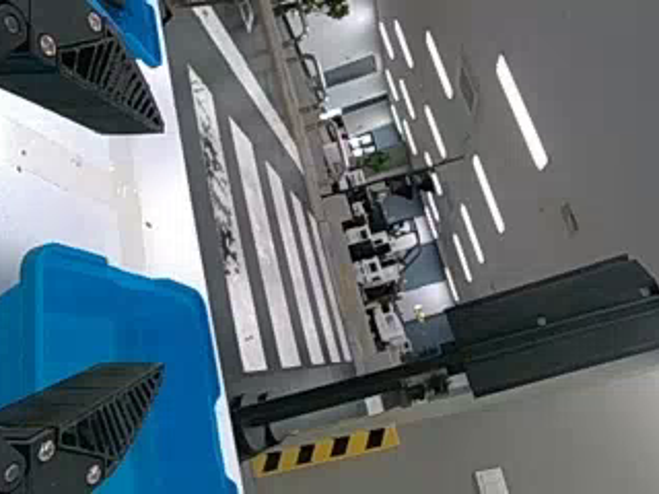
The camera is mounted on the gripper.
What's the depth to pixel x=571, y=167 (centimetres)? Tell me briefly.
The camera is 394 cm from pixel x=571, y=167.
How far into the scene is pixel x=254, y=315, counting from the camera (centimetres)? Tell me briefly.
311 cm, roughly.
distance camera pixel x=379, y=435
Answer in centimetres. Tell me briefly.
229 cm.
Looking at this photo, what's the depth of pixel x=509, y=353 (centimetres)? Tell me briefly.
Around 159 cm.
Say the depth of pixel x=629, y=363. Answer in centimetres. Tell me briefly.
It's roughly 228 cm from the lens.
Which has the lower depth value, pixel x=511, y=36 or pixel x=303, y=472? Tell me briefly.
That would be pixel x=303, y=472.
